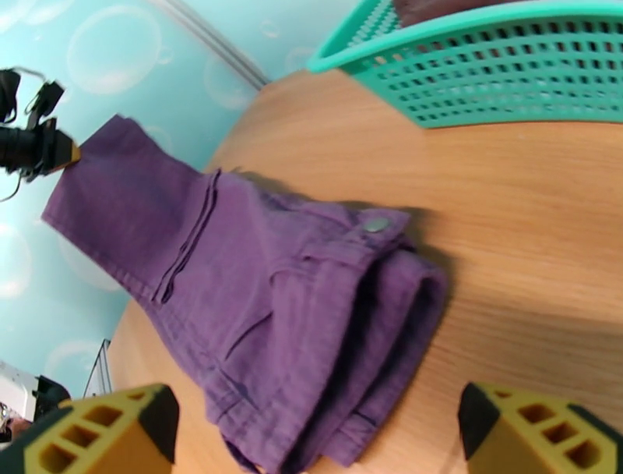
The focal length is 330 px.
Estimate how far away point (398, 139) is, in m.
0.272
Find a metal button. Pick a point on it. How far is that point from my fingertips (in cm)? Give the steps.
Where the fingertips would meet: pixel (327, 408), depth ≈ 9.0 cm
Metal button: pixel (377, 224), depth ≈ 18.8 cm
Ahead = object depth - fingertip depth = 18.8 - 9.0 = 9.8 cm
Right of the fingertips ≈ 3.1 cm
Down from the fingertips ≈ -6.1 cm
Total distance = √(ahead² + right² + down²) = √(9.8² + 3.1² + (-6.1)²) = 12.0 cm
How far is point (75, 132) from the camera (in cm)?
50.9
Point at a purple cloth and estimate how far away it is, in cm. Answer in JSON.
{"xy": [297, 306], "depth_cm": 18.8}
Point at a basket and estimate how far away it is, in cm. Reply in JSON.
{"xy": [543, 60], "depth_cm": 12.0}
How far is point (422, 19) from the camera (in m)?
0.173
